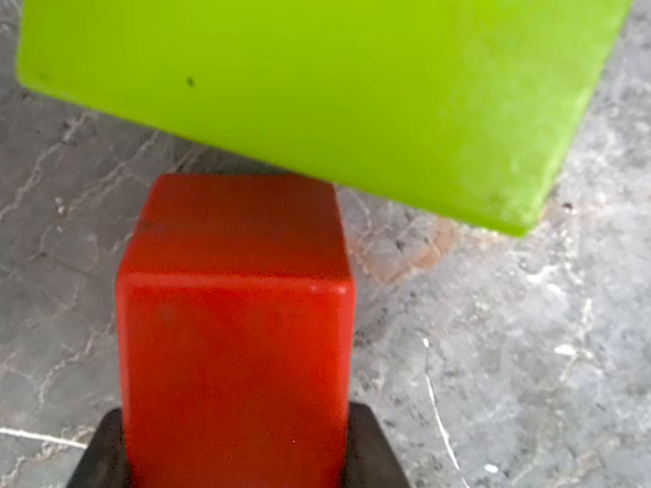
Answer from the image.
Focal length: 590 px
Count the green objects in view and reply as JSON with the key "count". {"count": 1}
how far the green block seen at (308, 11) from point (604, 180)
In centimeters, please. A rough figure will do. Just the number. 6
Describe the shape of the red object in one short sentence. The red object is a rectangular block with slightly rounded edges.
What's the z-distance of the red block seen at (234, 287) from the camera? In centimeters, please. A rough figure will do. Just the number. 7
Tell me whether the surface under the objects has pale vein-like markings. Yes, the grey surface has pale vein-like markings.
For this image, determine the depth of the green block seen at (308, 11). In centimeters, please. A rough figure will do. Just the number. 6
